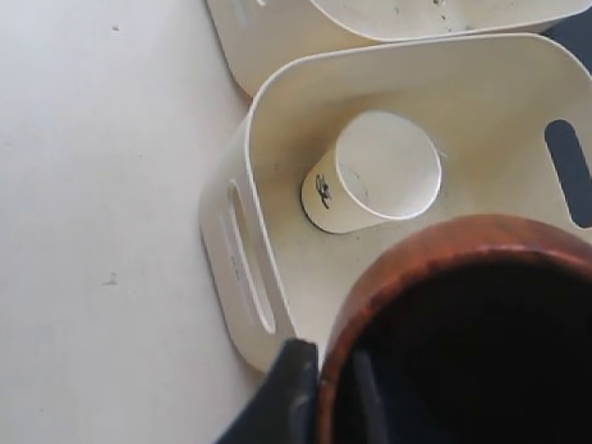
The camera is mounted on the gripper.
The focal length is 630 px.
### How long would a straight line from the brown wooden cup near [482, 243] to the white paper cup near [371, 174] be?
13.9in

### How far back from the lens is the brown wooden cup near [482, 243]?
4.1in

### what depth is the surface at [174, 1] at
17.7in

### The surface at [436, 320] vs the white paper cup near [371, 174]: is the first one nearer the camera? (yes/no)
yes

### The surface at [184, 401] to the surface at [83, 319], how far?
3.1in

